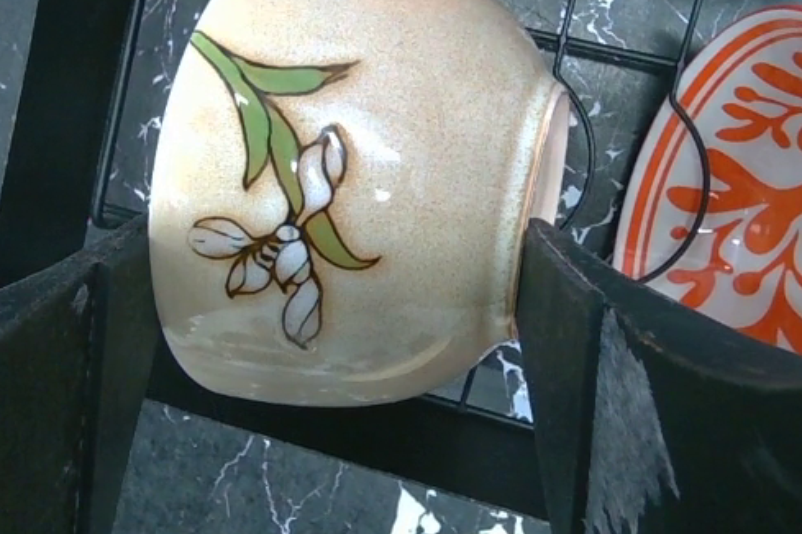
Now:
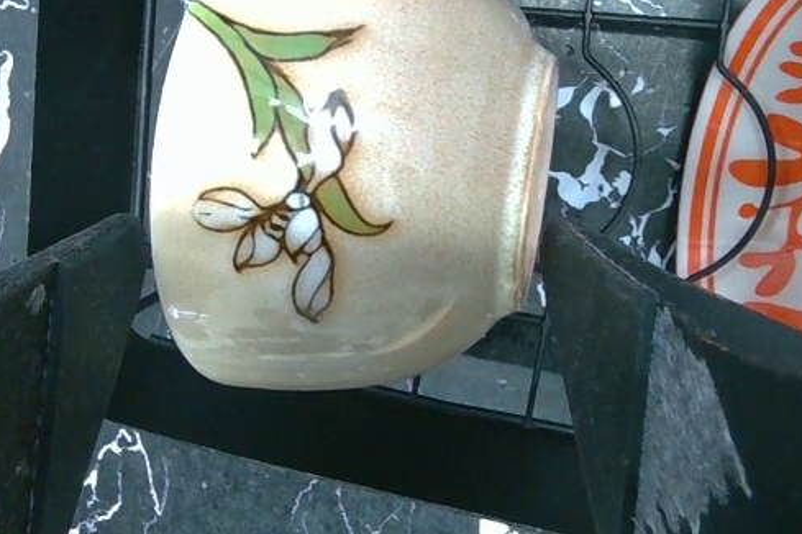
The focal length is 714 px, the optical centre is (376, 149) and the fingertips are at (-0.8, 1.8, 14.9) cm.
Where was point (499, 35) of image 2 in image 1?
[500, 69]
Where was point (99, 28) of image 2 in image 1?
out of view
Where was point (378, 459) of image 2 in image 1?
[324, 428]
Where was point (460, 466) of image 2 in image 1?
[399, 439]
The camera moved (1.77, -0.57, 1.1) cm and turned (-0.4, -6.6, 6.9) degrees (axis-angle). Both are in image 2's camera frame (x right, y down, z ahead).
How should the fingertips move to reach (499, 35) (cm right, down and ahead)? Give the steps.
Same point in image 1: (500, 69)
Lens distortion: small
Without the rotation = (500, 69) rotated by (0.4, 6.6, -6.9) degrees = (576, 42)
Parallax in x = 576 − 499 = 77 px
Pixels from centre = 576 − 376 = 200 px
Depth = (focal length × move right − pixels from centre × move ahead) / parallax = (714 × 1.77 − 200 × 1.1) / 77 = (1263.78 − 220) / 77 = 1043.78 / 77 = 13.6 cm
Right of the camera = (x − centre x) × depth / focal length = (499 − 376) × 13.6 / 714 = 2.3 cm
Down from the camera = (y − centre y) × depth / focal length = (35 − 149) × 13.6 / 714 = -2.2 cm
Offset = (right, down, depth) − fingertips = (2.3, -2.2, 13.6) − (-0.8, 1.8, 14.9) = (3.1, -4.0, -1.3) cm
Between the fingers? no
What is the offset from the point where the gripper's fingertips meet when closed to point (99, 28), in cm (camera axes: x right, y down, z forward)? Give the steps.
Same point in image 1: out of view, so can't triangulate
Estimated depth ≈ 21.0 cm
Right of the camera = (x − centre x) × depth / focal length = (99 − 376) × 21.0 / 714 = -8.1 cm
Down from the camera = (y − centre y) × depth / focal length = (28 − 149) × 21.0 / 714 = -3.6 cm
Offset = (right, down, depth) − fingertips = (-8.1, -3.6, 21.0) − (-0.8, 1.8, 14.9) = (-7.3, -5.4, 6.1) cm
Between the fingers? no
